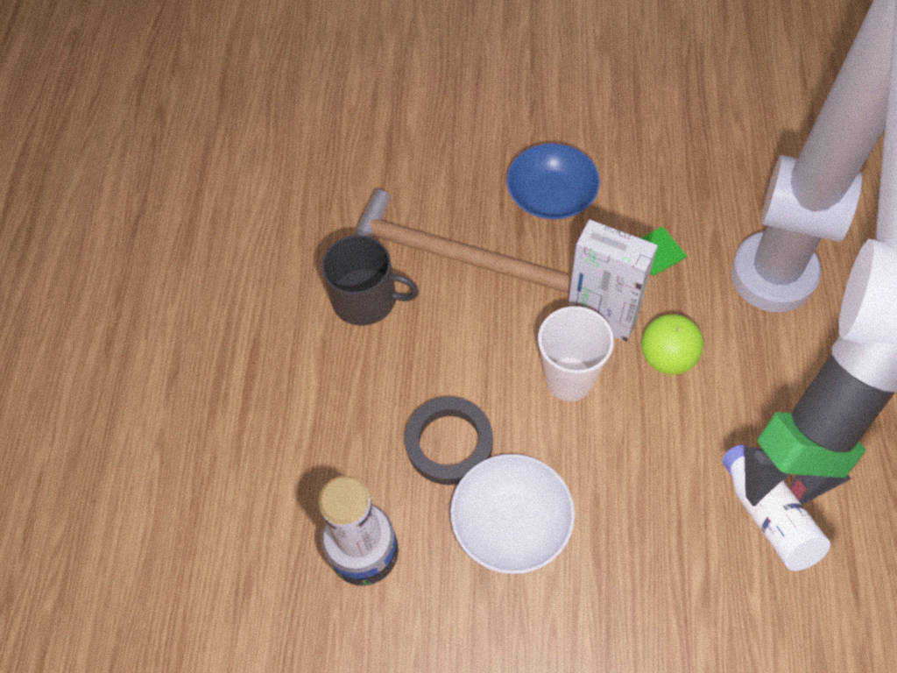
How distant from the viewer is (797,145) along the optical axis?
148.5 cm

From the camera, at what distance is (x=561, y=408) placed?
1303 millimetres

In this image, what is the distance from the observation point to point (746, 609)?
1.175 metres

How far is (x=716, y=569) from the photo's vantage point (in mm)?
1199

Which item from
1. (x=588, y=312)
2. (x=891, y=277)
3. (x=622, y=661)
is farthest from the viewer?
(x=588, y=312)

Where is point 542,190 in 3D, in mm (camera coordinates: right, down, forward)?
(137, -212, 1460)

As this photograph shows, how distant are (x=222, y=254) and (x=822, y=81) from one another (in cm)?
94.2

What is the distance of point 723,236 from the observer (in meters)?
1.416

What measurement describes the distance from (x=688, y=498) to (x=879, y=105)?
51.5 centimetres

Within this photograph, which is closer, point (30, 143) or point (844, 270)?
point (844, 270)

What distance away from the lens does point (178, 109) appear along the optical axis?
1562 mm

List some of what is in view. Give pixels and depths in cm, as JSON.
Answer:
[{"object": "tile", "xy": [664, 251], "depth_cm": 140.4}, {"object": "hammer", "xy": [454, 248], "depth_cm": 139.4}]

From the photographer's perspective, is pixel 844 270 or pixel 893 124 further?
pixel 844 270

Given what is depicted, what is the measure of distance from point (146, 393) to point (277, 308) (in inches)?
8.19

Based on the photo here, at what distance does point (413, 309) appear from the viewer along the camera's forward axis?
4.527 ft

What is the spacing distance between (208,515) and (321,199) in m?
0.491

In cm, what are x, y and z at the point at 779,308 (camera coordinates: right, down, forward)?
(44.2, -3.8, 134.2)

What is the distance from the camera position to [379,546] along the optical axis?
3.791 feet
